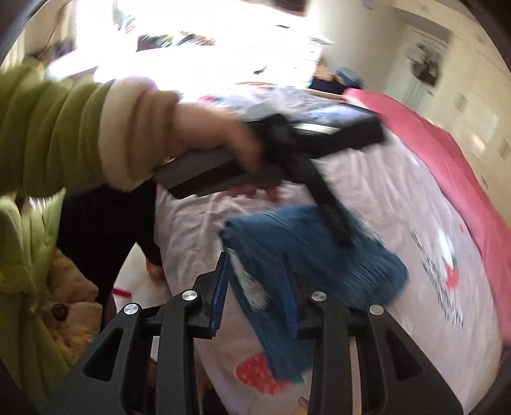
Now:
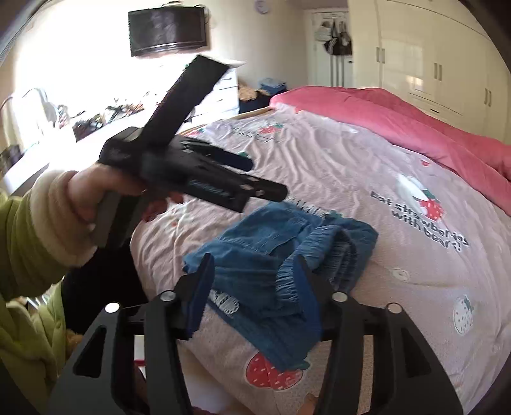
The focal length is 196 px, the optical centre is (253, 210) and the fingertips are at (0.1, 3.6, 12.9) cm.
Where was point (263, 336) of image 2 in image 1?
[281, 342]
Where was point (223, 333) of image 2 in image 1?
[233, 319]
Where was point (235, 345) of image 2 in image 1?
[240, 336]
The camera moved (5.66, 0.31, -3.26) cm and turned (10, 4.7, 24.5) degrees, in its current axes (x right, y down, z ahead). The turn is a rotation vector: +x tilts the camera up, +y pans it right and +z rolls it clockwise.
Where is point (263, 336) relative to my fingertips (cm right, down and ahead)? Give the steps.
Match in image 1: (281, 342)
Lens distortion: too large to triangulate
Estimated depth: about 17.1 cm
Right of the camera: about 1.1 cm
Down from the camera: about 13.0 cm
Offset = (right, down, depth) - fingertips = (1.1, 13.0, 17.1) - (0.1, 3.6, 12.9) = (1.0, 9.4, 4.2) cm
Between the fingers? no
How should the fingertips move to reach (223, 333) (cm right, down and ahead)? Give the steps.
Match in image 1: (233, 319)
Lens distortion: too large to triangulate
Estimated depth: about 19.4 cm
Right of the camera: about -3.5 cm
Down from the camera: about 14.3 cm
Offset = (right, down, depth) - fingertips = (-3.5, 14.3, 19.4) - (0.1, 3.6, 12.9) = (-3.6, 10.7, 6.5) cm
Between the fingers? no
